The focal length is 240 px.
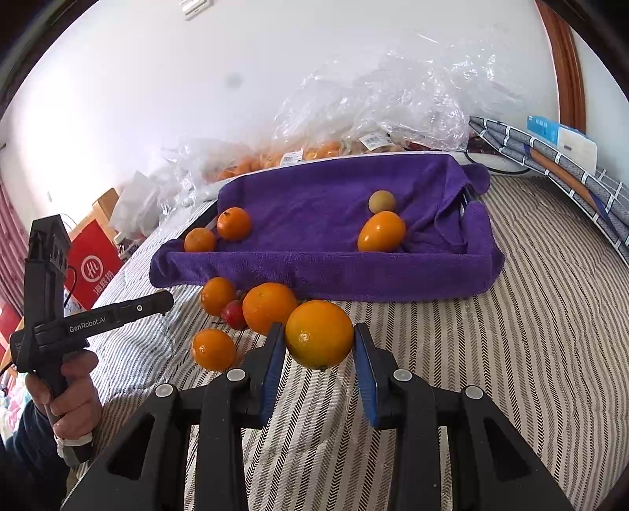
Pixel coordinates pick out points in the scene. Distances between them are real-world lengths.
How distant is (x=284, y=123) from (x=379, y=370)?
498 mm

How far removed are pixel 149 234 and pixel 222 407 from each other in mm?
692

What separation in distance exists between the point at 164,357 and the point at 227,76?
0.57m

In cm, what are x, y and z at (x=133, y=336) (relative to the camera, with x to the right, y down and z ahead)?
(-21.3, 8.0, 21.0)

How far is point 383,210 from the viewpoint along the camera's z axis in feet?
0.75

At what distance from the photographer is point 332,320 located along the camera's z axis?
104 mm

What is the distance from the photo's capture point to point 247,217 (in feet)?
0.91

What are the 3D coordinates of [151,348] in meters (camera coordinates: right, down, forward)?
(-0.167, 0.081, 0.189)

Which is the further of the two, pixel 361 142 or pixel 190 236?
pixel 361 142

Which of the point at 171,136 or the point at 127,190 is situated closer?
the point at 127,190

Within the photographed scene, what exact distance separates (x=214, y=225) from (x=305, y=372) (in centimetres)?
27.0

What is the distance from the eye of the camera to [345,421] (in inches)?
4.47

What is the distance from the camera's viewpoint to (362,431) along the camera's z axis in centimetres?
10.7

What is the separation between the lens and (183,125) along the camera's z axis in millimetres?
502

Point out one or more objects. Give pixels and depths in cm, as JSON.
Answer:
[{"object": "orange", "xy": [319, 334], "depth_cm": 10.0}]

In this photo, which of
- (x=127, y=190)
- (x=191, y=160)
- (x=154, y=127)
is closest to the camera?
(x=191, y=160)

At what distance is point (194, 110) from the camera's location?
0.47 metres

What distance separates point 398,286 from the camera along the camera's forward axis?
15.5cm
